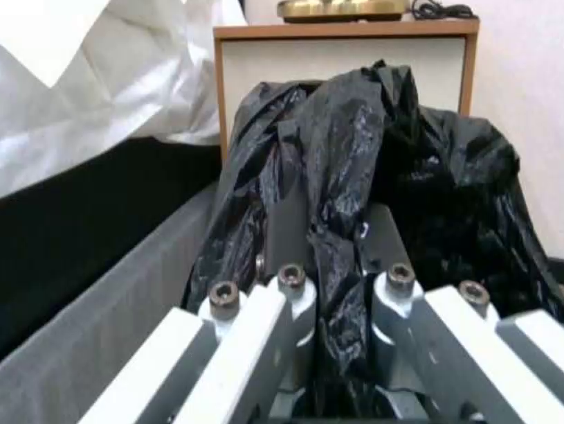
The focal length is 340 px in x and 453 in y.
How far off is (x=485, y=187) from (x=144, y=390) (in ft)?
0.471

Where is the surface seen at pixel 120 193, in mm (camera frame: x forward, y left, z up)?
(517, 244, 21)

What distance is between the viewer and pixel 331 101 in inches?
5.30

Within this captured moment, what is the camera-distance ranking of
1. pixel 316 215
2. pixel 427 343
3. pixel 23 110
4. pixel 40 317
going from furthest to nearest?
pixel 40 317
pixel 23 110
pixel 316 215
pixel 427 343

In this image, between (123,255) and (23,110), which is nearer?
(23,110)

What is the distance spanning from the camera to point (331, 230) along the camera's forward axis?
10.9 centimetres

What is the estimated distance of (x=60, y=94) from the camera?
344mm

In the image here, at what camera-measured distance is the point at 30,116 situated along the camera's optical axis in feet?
1.050

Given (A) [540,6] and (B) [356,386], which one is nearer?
(B) [356,386]

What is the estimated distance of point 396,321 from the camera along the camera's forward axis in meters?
0.086

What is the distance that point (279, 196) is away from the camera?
130mm

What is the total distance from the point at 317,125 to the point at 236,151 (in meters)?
0.040

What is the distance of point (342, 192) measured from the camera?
0.113 metres

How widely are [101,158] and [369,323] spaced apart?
47.8 cm

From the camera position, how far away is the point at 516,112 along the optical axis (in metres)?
0.702

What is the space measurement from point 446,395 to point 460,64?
45.0cm

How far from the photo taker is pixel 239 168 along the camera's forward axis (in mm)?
140

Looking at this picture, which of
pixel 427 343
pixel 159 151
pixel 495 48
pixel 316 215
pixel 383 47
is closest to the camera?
pixel 427 343

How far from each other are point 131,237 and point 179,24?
268mm

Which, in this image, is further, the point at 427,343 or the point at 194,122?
the point at 194,122

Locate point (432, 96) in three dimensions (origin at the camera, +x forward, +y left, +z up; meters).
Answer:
(0.458, -0.211, 0.121)

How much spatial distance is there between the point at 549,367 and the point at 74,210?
49.5 centimetres

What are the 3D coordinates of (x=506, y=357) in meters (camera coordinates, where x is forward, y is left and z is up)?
(0.064, -0.044, -0.021)
